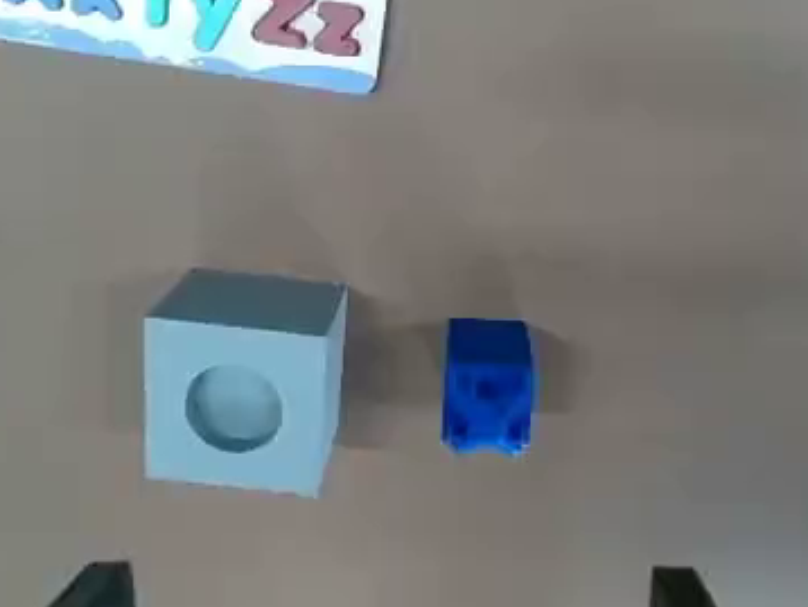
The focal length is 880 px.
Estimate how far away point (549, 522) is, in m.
0.547
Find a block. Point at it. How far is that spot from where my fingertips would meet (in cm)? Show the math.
Where the fingertips would meet: at (397, 578), depth ≈ 15.6 cm
Block: at (242, 348), depth ≈ 43.2 cm
Forward = object depth - fingertip depth = 43.2 - 15.6 = 27.6 cm
Right of the fingertips ≈ -9.1 cm
Down from the fingertips ≈ -2.4 cm
Total distance = √(forward² + right² + down²) = √(27.6² + (-9.1)² + (-2.4)²) = 29.2 cm
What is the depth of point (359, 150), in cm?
47.5
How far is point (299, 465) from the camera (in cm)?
45.2
